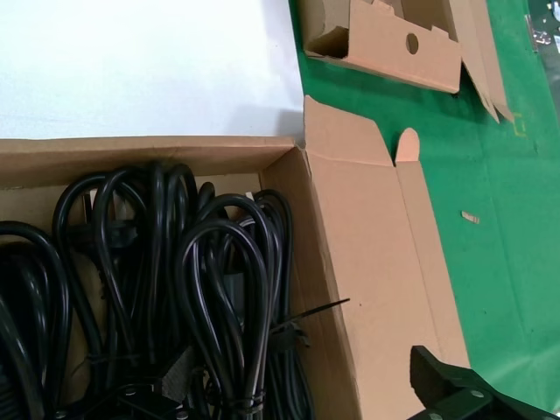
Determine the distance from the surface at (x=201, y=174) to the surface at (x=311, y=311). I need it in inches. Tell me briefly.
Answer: Just about 4.7 inches.
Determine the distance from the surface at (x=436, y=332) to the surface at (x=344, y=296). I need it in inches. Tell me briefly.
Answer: Just about 6.7 inches.
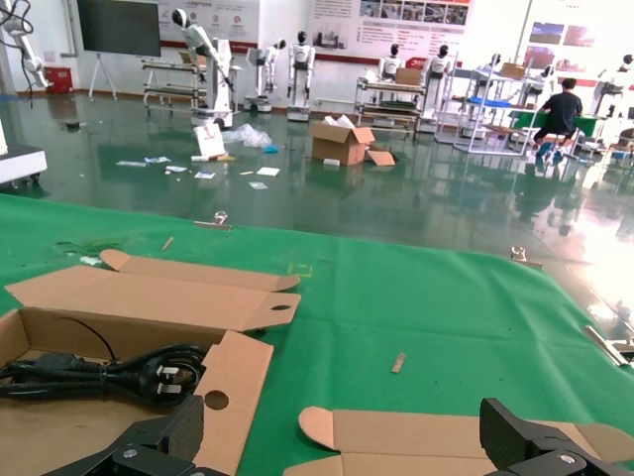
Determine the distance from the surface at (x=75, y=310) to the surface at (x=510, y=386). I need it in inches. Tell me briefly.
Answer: Just about 18.6 inches.
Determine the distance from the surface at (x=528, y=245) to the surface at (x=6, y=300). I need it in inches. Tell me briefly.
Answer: Just about 125.2 inches.
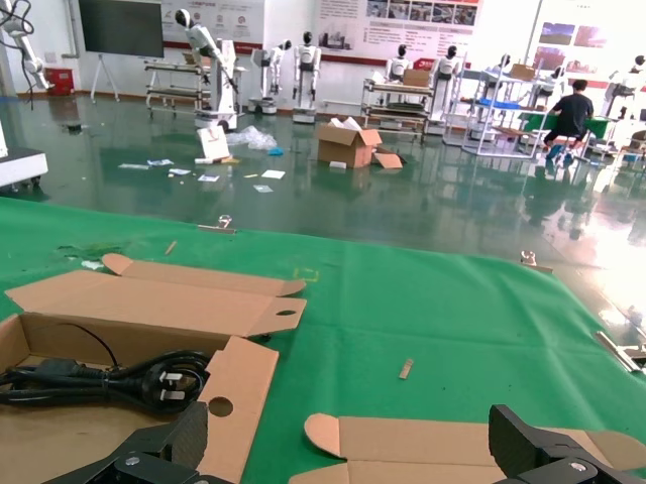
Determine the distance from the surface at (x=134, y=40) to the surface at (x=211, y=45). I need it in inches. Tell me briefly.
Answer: Just about 61.1 inches.
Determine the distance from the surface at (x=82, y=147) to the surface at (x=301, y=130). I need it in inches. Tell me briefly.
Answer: Just about 109.9 inches.
